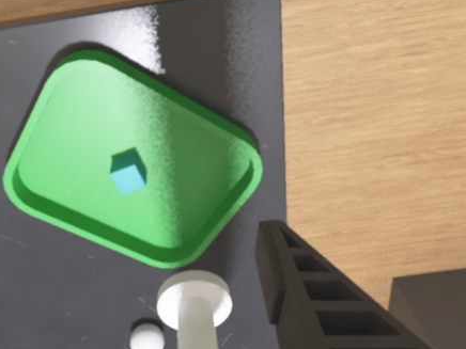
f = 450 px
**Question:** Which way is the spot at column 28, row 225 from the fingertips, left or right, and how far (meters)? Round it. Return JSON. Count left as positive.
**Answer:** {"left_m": 0.14}

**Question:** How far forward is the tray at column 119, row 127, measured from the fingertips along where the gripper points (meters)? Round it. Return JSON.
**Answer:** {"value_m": 0.29}

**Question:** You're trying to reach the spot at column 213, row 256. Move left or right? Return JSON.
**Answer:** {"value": "right"}

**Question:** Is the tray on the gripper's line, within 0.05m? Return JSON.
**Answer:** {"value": false}

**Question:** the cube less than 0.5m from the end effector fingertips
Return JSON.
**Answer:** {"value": true}

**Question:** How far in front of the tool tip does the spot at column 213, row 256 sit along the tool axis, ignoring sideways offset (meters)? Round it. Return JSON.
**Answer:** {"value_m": 0.29}

